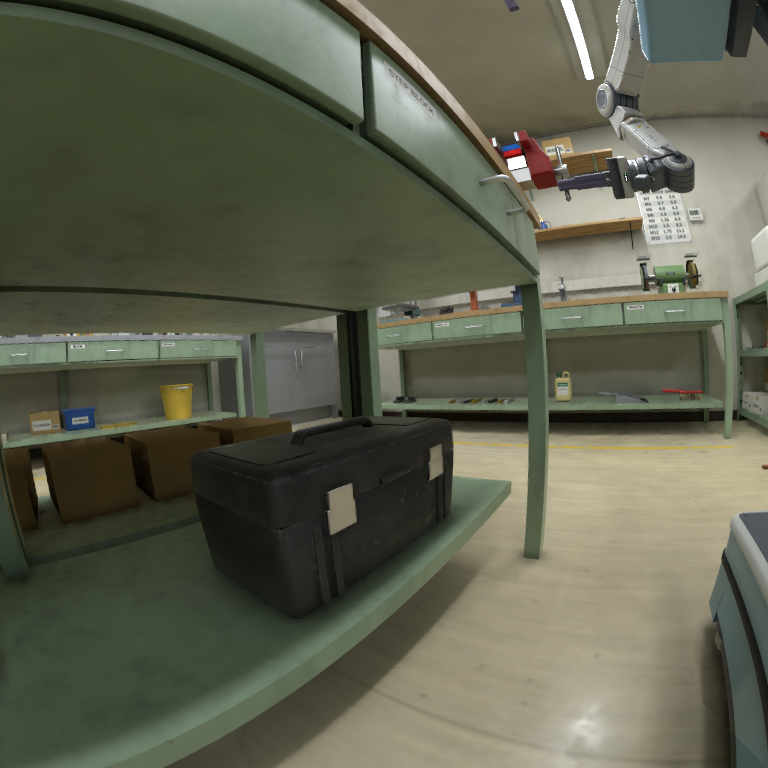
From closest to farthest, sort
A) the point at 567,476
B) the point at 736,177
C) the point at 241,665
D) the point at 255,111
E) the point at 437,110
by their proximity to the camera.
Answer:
1. the point at 255,111
2. the point at 241,665
3. the point at 437,110
4. the point at 567,476
5. the point at 736,177

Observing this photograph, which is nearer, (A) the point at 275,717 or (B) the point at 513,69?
(A) the point at 275,717

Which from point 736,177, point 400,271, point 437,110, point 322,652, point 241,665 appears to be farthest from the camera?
point 736,177

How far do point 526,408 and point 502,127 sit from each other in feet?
7.346

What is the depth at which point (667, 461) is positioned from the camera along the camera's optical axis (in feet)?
4.139

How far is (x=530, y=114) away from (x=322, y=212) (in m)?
2.842

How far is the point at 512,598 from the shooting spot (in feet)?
2.016

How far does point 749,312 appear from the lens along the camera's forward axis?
1593 millimetres

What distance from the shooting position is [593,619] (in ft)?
1.604

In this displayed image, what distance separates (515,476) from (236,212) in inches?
55.66

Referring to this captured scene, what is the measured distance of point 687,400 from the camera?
5.368 feet

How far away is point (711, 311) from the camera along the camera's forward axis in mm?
1382

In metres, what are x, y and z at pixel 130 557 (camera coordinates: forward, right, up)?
(0.439, -0.409, -0.280)

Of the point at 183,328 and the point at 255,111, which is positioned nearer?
the point at 255,111

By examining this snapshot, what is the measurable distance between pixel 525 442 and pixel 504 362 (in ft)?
3.074

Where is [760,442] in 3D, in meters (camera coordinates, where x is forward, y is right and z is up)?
(1.161, 1.999, -0.311)

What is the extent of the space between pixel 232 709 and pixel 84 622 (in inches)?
9.29

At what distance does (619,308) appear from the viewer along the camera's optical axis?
1714 millimetres

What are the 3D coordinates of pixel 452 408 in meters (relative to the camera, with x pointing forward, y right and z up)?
(2.488, 0.476, -0.170)

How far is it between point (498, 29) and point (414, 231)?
211.1 centimetres

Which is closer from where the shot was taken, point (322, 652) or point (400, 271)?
point (322, 652)

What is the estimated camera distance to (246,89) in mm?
154

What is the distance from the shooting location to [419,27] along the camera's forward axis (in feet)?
4.345
